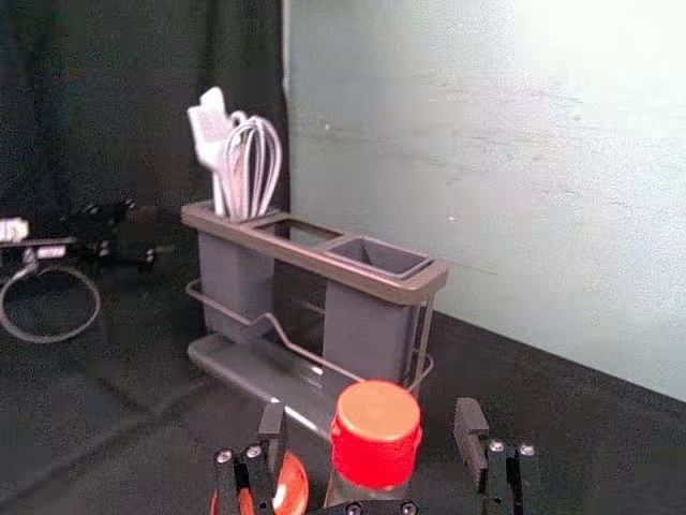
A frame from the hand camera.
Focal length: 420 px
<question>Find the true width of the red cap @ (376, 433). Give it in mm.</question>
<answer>Approximately 30 mm</answer>
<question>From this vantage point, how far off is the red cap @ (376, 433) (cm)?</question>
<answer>Approximately 12.9 cm</answer>
